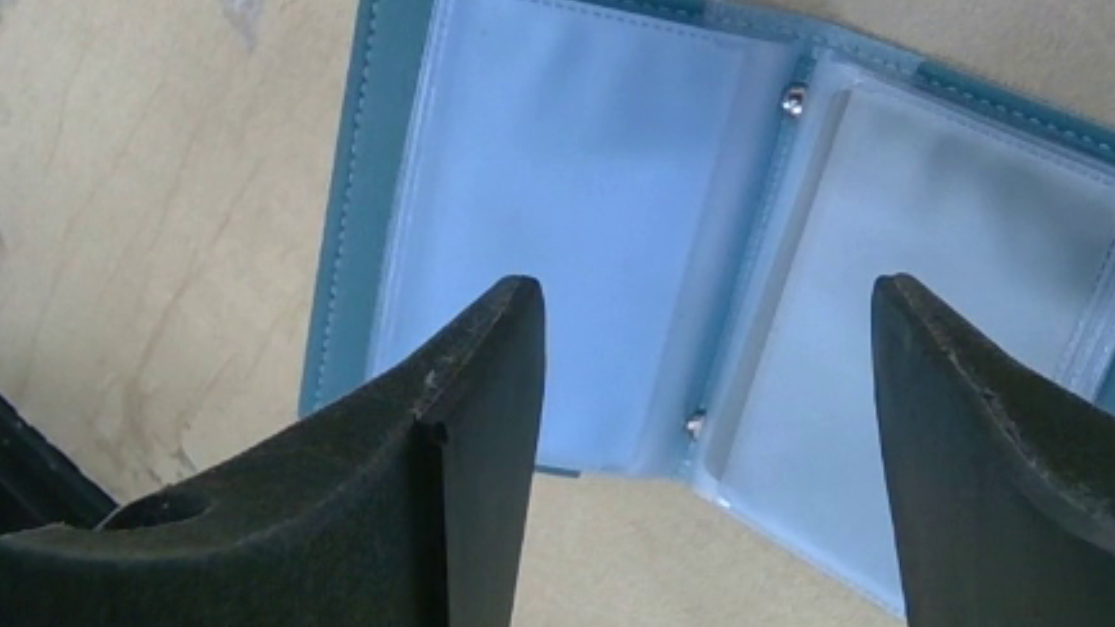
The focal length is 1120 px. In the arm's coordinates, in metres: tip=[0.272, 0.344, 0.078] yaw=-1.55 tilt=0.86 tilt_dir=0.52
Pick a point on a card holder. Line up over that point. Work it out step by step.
Card holder: pixel (684, 152)
Going straight down, the gripper lands at: (870, 217)
Gap right in the image: about -0.031 m
Gap up in the image: about 0.011 m
Image right, in the arm's axes = (cos(yaw), sin(yaw)) = (cos(-1.55), sin(-1.55)) = (0.021, -1.000)
Image up, in the arm's axes = (-sin(yaw), cos(yaw)) = (1.000, 0.021)
Move = gap right * image right + gap up * image up = -0.031 * (0.021, -1.000) + 0.011 * (1.000, 0.021) = (0.010, 0.031) m
Target = tip + move = (0.272, 0.344) + (0.010, 0.031) = (0.282, 0.375) m
Distance to move = sqrt(0.010^2 + 0.031^2) = 0.033 m
Lined up before moving (within 0.02 m)? 0.033 >= 0.02, so no
